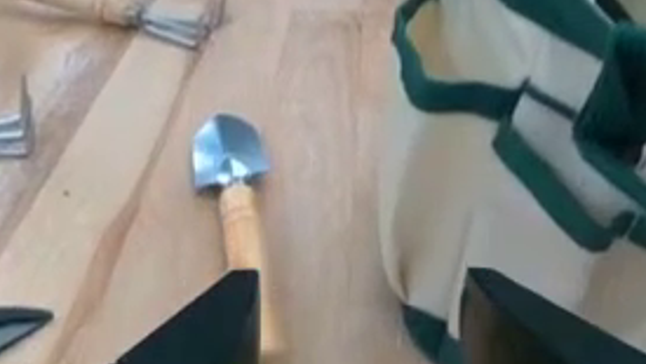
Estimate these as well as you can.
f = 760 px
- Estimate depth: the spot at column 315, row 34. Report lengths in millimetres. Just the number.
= 474
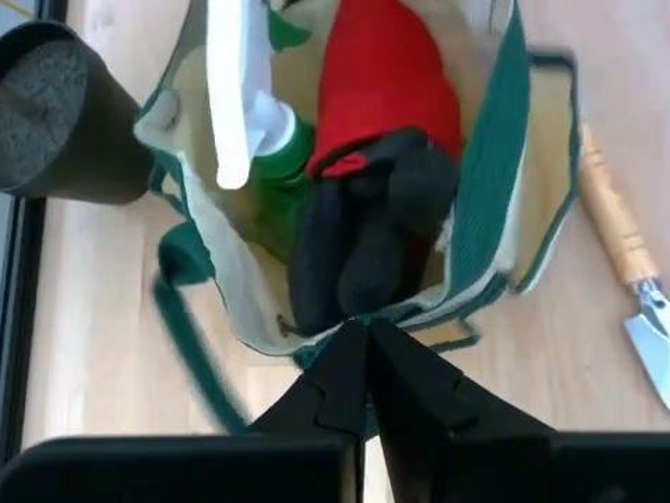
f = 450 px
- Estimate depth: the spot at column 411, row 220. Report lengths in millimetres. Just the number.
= 152
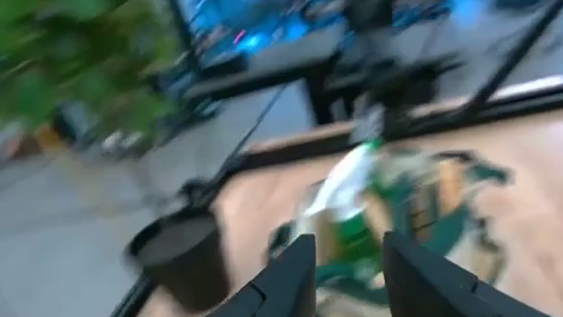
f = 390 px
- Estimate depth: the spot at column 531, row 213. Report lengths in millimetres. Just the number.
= 433
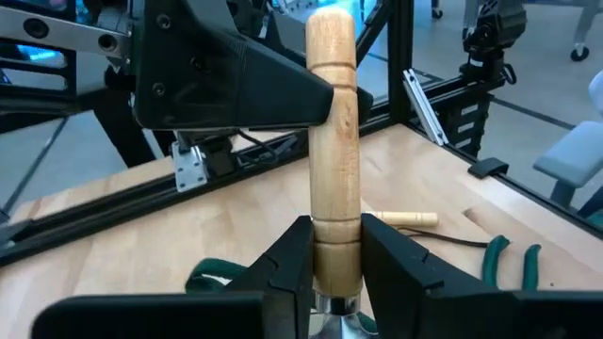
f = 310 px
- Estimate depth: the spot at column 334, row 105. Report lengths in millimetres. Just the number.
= 103
